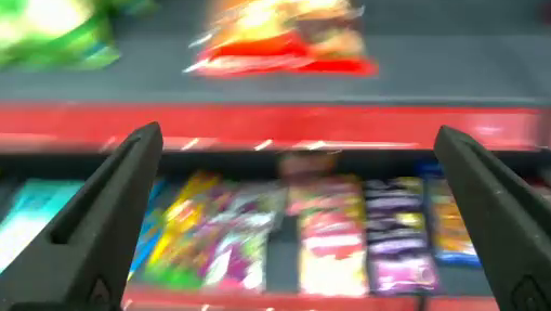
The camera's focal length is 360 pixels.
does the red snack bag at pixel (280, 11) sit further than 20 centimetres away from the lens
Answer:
yep
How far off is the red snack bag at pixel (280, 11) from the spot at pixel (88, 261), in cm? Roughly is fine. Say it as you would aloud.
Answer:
thirty-two centimetres
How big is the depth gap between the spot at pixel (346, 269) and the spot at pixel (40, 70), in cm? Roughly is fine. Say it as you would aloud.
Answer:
twenty-five centimetres
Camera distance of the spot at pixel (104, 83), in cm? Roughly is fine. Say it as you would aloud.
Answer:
thirty-six centimetres
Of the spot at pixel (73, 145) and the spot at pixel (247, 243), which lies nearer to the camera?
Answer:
the spot at pixel (73, 145)
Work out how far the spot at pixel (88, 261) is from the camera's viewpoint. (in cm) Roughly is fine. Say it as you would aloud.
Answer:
seven centimetres
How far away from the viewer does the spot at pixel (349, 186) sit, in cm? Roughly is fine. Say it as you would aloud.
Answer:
seventy-six centimetres
